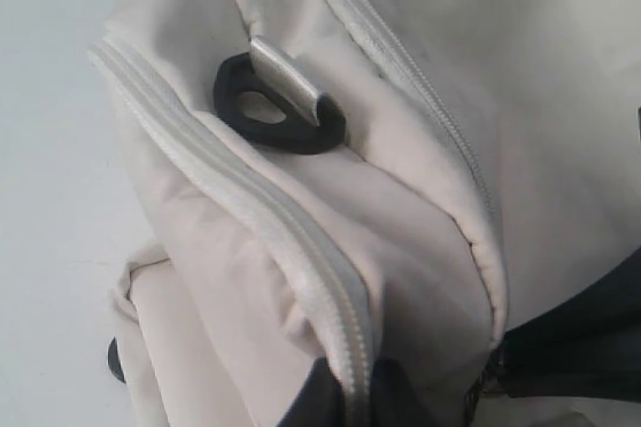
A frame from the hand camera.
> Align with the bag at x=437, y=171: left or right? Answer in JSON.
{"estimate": "right"}
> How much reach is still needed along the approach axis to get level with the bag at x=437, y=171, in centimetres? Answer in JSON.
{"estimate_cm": 4.4}
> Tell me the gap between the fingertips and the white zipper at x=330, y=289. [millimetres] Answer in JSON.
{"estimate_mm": 28}
